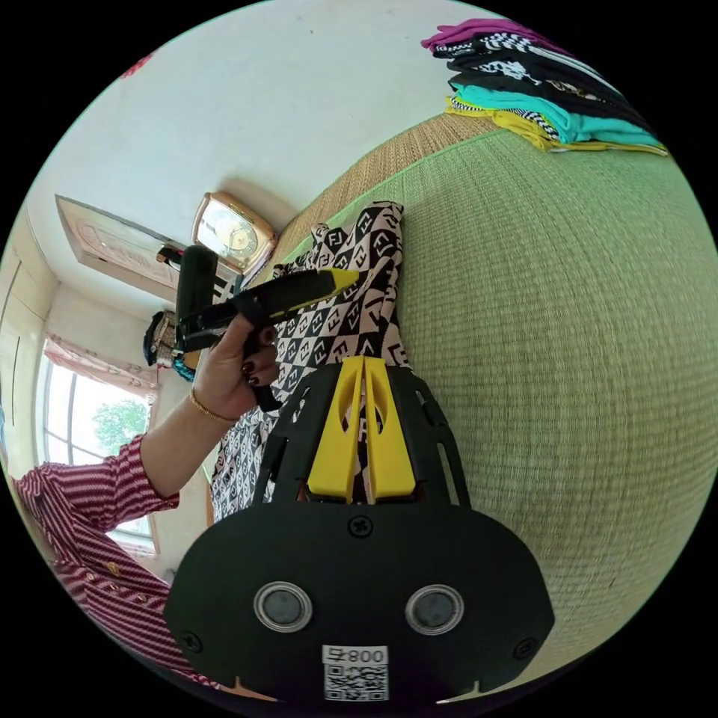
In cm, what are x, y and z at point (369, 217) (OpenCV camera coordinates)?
(1.2, -18.4, 22.0)

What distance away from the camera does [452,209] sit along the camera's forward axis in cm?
19.0

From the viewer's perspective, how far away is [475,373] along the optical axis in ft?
0.461

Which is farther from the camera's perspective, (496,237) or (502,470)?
(496,237)

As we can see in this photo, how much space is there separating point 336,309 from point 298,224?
56.2cm

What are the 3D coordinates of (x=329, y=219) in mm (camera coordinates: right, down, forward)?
(-71, -338, 410)

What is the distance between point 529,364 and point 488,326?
0.139 feet

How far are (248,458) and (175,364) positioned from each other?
2.126m

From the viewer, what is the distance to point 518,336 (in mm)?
124

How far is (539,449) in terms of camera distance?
9.7 cm

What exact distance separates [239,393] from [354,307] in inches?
5.97

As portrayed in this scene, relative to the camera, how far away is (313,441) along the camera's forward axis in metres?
0.073

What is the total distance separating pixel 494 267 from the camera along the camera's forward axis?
5.78 inches

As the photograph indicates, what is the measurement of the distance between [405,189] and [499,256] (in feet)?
0.723

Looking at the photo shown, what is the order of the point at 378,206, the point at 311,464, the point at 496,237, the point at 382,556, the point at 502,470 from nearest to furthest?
the point at 382,556, the point at 311,464, the point at 502,470, the point at 496,237, the point at 378,206

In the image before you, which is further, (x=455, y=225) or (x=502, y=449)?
(x=455, y=225)

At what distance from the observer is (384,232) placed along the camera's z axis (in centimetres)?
20.8

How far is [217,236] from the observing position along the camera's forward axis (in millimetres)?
689

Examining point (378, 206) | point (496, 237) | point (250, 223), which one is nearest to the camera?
point (496, 237)

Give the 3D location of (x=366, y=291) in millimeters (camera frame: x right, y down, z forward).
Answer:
(6, -77, 204)

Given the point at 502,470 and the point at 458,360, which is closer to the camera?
the point at 502,470

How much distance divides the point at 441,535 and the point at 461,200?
0.969ft

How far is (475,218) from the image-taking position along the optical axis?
6.61 inches
